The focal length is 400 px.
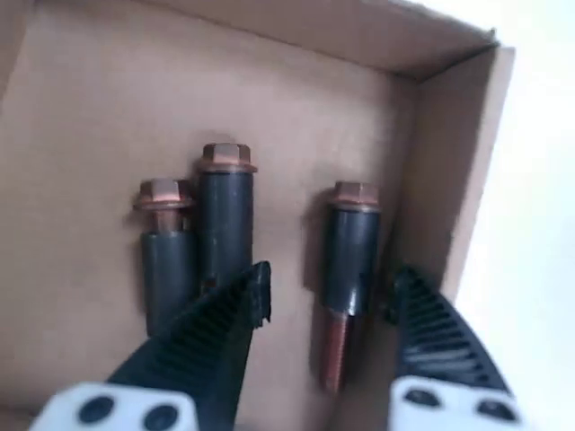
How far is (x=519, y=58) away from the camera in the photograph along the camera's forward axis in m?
0.168

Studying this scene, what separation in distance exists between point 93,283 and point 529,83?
0.187 m

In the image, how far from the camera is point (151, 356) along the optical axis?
0.090 metres

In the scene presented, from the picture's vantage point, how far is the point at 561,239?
0.562 feet

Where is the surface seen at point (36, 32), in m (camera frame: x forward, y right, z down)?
(0.139, -0.090, -0.063)

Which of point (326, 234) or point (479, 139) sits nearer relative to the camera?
point (479, 139)

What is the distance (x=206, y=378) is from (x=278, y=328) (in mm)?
71

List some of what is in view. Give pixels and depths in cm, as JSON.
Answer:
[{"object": "cardboard box", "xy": [455, 171], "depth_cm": 12.8}]

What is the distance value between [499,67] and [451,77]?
21mm

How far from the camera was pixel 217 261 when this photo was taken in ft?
0.443

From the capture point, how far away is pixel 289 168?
5.98 inches

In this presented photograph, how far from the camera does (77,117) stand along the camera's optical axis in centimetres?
14.2

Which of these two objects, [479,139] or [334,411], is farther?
[334,411]

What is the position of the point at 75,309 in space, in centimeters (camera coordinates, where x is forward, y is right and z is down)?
(14.4, -7.8, 3.3)

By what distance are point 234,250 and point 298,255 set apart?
0.028 meters

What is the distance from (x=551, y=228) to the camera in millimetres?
171

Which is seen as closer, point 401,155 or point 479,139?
point 479,139

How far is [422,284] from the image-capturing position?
0.123 m
